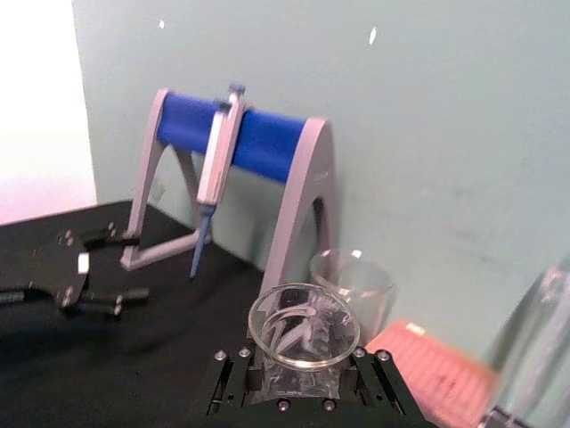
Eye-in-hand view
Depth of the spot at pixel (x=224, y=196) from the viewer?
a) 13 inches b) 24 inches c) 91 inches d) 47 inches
b)
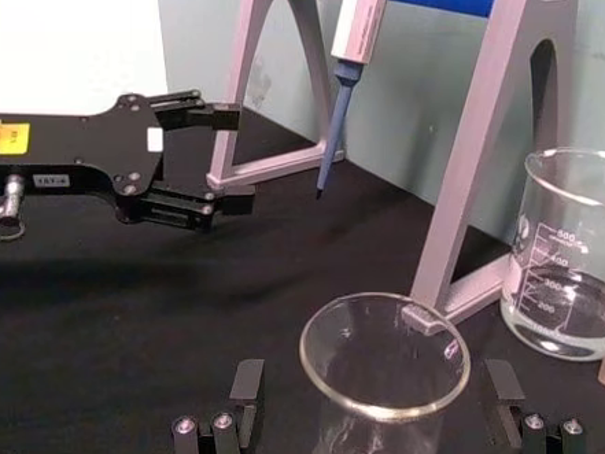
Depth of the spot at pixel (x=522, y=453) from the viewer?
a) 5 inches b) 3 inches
a)
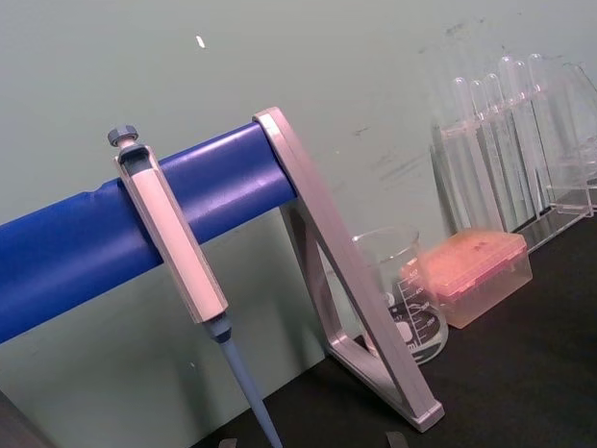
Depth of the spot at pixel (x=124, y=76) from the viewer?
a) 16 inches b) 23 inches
a)
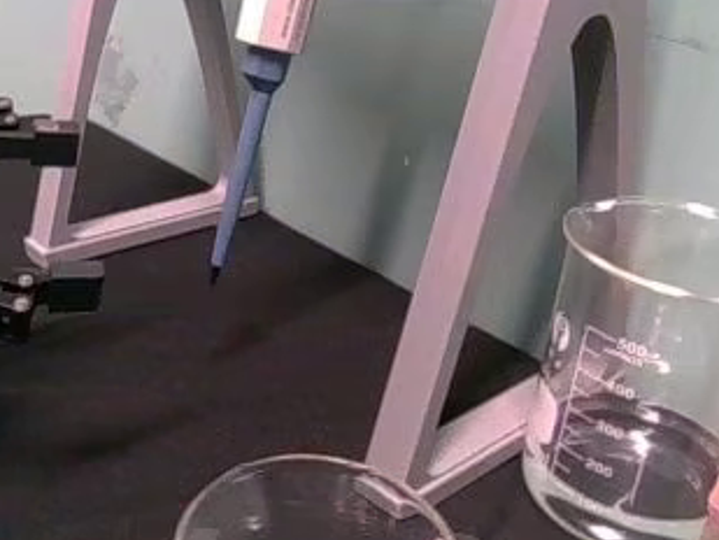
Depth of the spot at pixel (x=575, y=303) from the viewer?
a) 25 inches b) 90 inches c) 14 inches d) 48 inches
c)
